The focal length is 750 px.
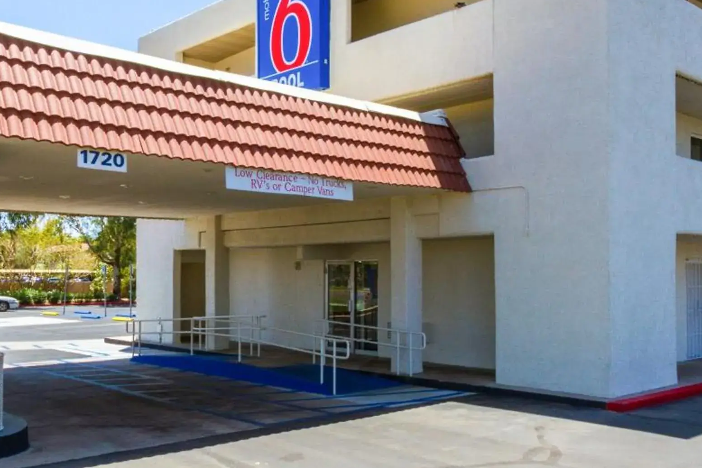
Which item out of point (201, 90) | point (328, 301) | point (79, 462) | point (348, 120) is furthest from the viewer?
point (328, 301)

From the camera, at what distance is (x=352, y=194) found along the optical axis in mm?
12281

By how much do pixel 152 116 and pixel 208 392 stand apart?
575cm

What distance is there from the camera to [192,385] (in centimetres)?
1408

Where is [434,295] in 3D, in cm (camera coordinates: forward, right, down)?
(1624, 181, 133)

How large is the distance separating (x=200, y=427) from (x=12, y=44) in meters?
5.31

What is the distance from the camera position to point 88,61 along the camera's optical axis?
928 centimetres

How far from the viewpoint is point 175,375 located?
614 inches

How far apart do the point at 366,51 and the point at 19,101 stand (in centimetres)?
910

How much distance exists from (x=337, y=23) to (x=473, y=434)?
1042cm

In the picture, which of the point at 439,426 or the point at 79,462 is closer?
the point at 79,462

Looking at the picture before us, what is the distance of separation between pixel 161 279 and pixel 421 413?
510 inches

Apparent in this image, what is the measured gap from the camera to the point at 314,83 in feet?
56.3

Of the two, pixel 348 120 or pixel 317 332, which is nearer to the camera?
pixel 348 120

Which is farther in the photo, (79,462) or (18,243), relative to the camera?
(18,243)

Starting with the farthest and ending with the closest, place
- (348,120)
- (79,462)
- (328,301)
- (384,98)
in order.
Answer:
(328,301) → (384,98) → (348,120) → (79,462)

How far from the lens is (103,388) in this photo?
45.6 feet

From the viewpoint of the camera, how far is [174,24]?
74.4 feet

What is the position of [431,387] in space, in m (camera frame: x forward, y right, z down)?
(13.67, 1.49, 2.79)

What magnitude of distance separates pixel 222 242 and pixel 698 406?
12.0 meters

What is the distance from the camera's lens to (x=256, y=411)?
448 inches

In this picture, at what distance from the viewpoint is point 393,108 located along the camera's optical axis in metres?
13.6

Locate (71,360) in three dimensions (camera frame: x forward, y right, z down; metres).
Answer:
(18.82, -6.82, 3.08)
